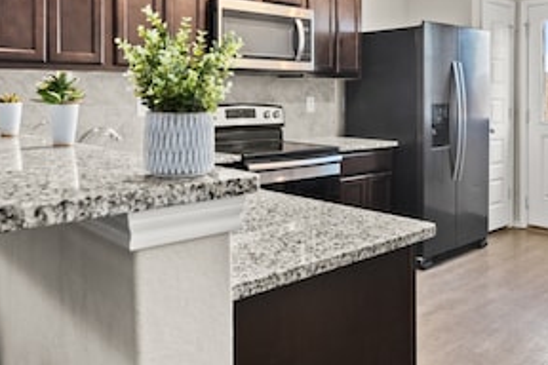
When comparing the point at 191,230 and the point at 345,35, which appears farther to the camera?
the point at 345,35

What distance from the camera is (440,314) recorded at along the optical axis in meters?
3.19

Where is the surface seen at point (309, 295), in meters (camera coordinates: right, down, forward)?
(0.07, 0.20, 1.06)

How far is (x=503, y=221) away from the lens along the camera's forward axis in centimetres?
505

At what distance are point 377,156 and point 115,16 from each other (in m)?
2.07

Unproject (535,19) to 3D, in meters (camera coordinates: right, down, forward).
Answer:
(2.38, -1.48, 4.82)

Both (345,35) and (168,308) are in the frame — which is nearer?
(168,308)

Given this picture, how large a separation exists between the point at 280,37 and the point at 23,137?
85.0 inches

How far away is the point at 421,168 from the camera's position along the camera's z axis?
158 inches

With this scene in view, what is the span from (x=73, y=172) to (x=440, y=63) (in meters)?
3.61

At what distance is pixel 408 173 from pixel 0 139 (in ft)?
9.87

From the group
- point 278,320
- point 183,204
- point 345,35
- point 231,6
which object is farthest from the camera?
point 345,35

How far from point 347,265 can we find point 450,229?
332cm

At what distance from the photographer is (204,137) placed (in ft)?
2.78

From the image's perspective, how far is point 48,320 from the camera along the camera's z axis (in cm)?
113

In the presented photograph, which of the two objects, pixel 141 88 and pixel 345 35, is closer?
pixel 141 88

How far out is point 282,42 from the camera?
3634 millimetres

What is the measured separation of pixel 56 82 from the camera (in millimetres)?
1655

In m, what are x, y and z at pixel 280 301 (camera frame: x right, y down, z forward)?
(0.02, 0.20, 1.02)

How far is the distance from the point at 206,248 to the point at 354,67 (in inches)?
142

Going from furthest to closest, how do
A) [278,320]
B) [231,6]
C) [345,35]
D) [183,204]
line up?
[345,35] → [231,6] → [278,320] → [183,204]

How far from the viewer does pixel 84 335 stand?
972mm

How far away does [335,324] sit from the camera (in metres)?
1.12
